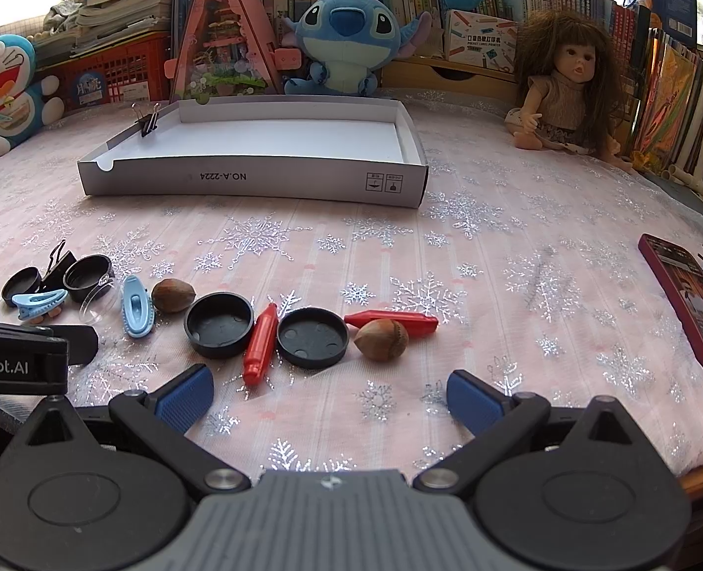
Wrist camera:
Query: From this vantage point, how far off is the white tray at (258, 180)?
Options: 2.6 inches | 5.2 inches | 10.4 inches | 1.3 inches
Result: 10.4 inches
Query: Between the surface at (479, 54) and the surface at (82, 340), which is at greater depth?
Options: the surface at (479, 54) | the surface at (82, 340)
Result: the surface at (479, 54)
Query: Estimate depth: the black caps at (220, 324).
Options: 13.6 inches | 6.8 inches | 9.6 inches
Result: 6.8 inches
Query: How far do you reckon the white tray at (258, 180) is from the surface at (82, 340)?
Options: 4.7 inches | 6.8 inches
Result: 6.8 inches
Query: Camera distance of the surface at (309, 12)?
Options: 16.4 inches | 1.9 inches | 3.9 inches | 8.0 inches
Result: 16.4 inches
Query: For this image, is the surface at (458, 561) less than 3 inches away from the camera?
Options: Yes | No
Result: Yes
